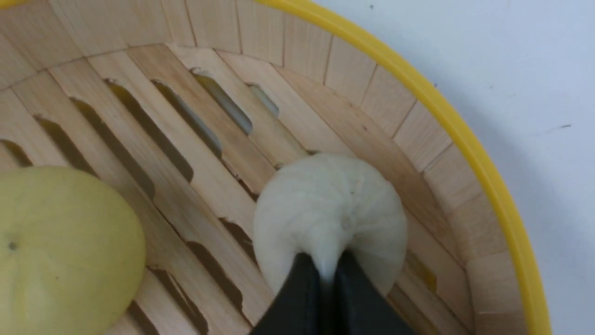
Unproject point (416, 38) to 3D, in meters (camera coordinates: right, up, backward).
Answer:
(0.057, 0.071, -0.221)

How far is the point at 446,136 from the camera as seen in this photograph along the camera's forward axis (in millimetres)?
138

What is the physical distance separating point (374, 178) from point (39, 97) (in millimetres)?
129

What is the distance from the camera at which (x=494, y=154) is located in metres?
0.20

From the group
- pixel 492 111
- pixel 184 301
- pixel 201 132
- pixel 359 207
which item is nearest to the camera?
pixel 359 207

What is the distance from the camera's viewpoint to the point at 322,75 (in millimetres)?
164

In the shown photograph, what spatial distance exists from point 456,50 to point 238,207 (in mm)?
145

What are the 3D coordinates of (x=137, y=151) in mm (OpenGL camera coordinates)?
(-63, 9, -158)

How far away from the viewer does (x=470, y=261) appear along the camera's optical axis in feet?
0.48

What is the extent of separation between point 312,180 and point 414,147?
4.9cm

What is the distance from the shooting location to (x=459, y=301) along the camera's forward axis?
0.491 ft

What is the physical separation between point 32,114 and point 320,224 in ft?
0.40

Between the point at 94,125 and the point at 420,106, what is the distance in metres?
0.12

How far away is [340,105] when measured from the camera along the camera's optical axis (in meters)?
0.17

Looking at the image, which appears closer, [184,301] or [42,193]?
[42,193]

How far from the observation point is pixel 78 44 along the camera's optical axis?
0.16 meters

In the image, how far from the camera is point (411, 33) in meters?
0.22

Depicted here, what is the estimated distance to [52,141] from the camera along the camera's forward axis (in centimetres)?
15.7

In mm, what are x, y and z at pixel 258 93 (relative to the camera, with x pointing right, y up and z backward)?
(-20, 33, -171)

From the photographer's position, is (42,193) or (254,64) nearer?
(42,193)

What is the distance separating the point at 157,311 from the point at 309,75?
0.336ft

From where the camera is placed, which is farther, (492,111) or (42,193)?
(492,111)

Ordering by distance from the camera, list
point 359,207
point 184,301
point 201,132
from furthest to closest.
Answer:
point 201,132, point 184,301, point 359,207
